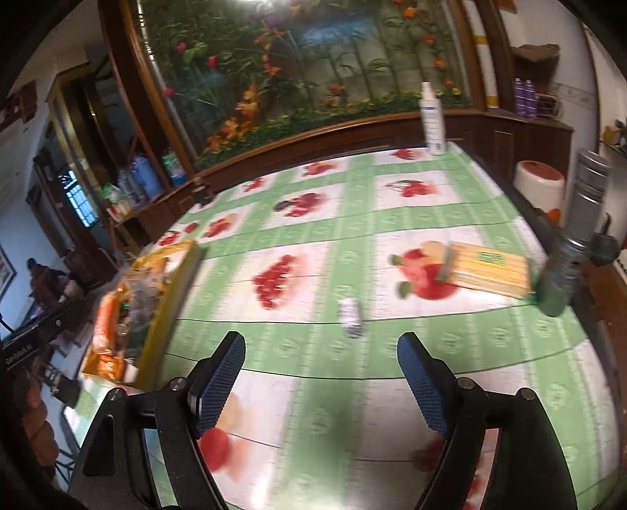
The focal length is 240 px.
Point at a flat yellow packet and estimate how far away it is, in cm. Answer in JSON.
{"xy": [490, 271], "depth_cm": 19.0}
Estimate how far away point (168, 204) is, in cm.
134.8
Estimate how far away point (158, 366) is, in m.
0.243
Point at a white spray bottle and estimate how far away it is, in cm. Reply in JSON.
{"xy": [433, 118], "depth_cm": 40.0}
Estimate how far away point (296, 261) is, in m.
0.321
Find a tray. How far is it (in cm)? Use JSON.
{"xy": [184, 283], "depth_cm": 34.0}
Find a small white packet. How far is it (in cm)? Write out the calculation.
Pixel: (351, 316)
Opposite edges: (347, 297), (353, 337)
Apparent size = sqrt((353 - 347)**2 + (337 - 297)**2) = 40 px
Actual size ~ 3.8 cm
Depth = focal length * actual size / apparent size = 240 * 3.8 / 40 = 22.8 cm
